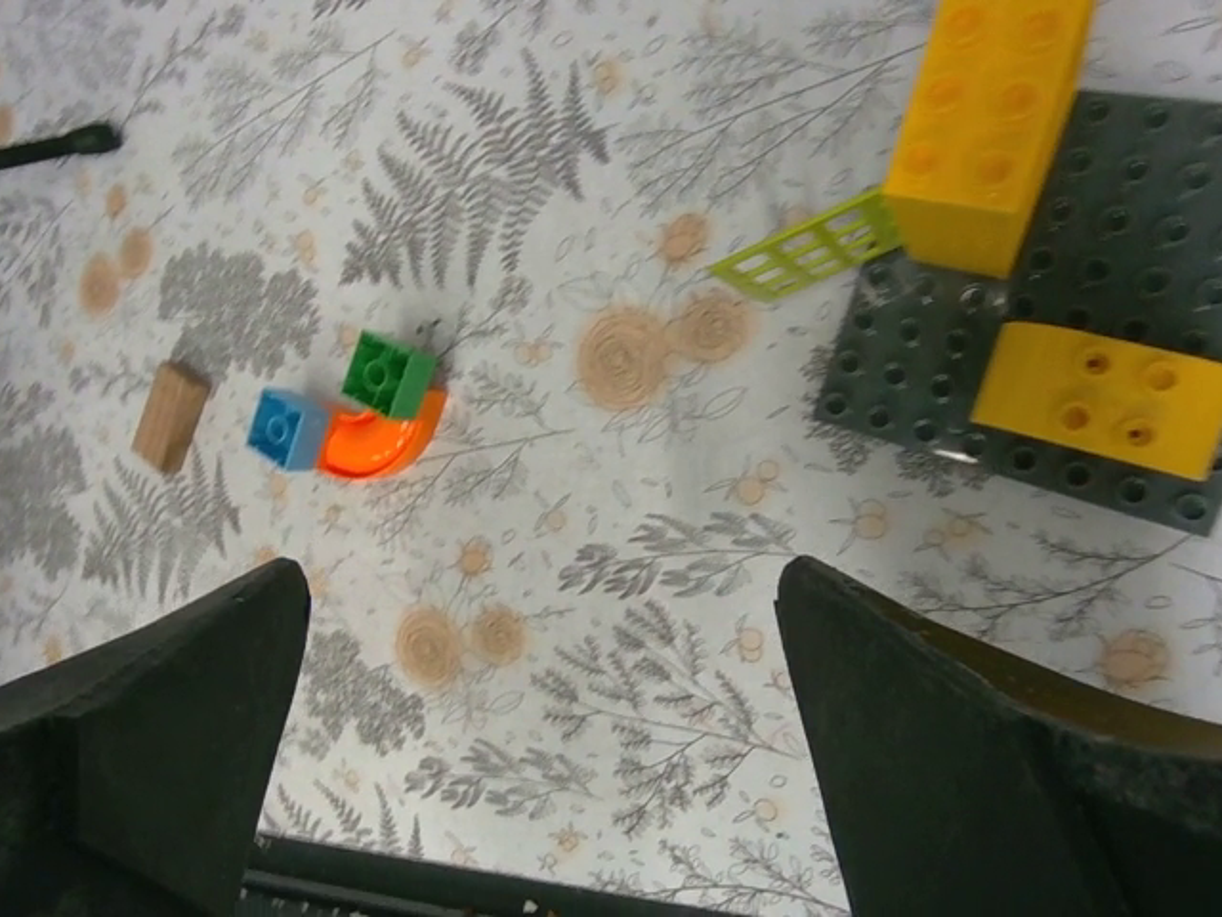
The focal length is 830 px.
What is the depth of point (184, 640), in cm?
10.0
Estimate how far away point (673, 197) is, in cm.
34.2
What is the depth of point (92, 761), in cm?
7.9
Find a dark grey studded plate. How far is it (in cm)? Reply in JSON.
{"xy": [1194, 201], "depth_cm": 25.1}
